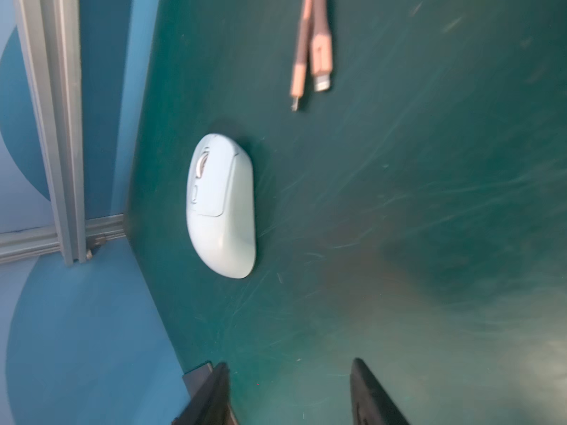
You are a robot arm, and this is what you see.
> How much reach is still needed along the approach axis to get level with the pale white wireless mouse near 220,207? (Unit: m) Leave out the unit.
0.099
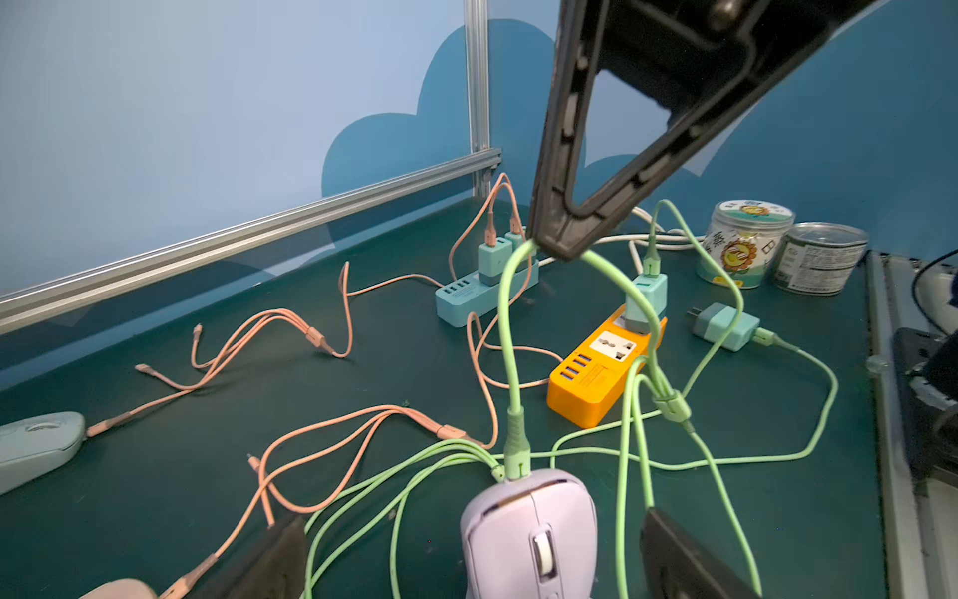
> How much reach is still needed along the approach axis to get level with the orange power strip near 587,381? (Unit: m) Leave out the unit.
0.173
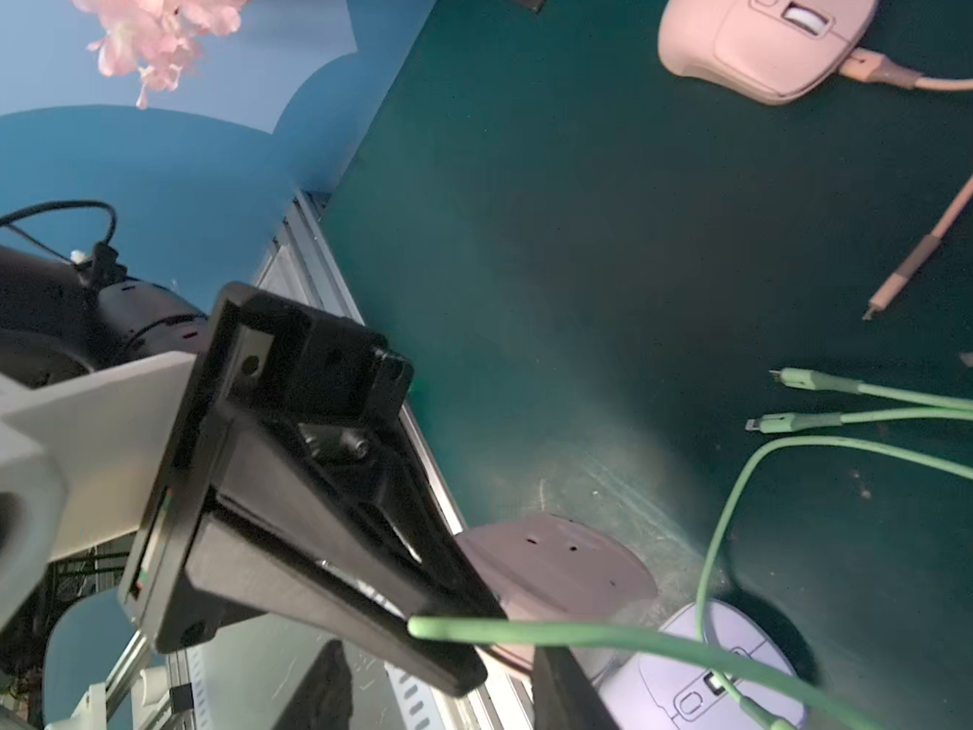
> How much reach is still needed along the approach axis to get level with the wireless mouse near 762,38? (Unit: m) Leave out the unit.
0.232
